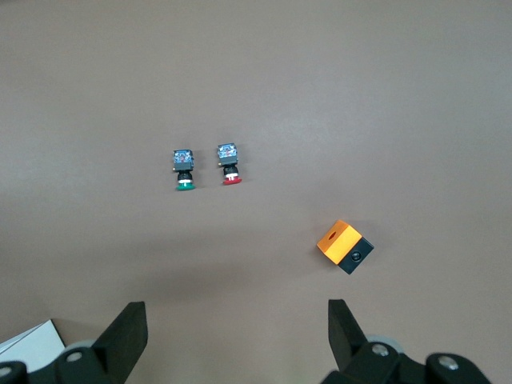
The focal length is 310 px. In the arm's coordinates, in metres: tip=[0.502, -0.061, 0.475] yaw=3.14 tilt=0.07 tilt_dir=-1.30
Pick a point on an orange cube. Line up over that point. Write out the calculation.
Orange cube: at (345, 246)
Spot straight below the gripper: (254, 210)
Error right in the picture ≈ 0.168 m
Error up in the picture ≈ -0.063 m
Picture right, in the arm's axes = (cos(yaw), sin(yaw)) = (cos(3.14), sin(3.14)) = (-1.000, 0.002)
Picture up, in the arm's axes = (-sin(yaw), cos(yaw)) = (-0.002, -1.000)
Move = error right × picture right + error up × picture up = 0.168 × (-1.000, 0.002) + (-0.063) × (-0.002, -1.000) = (-0.168, 0.063) m
Goal = tip + move = (0.502, -0.061) + (-0.168, 0.063) = (0.334, 0.002) m
Length of the move = √((-0.168)² + 0.063²) = 0.179 m
Lined up before moving (within 0.02 m)? 0.179 ≥ 0.02, so no
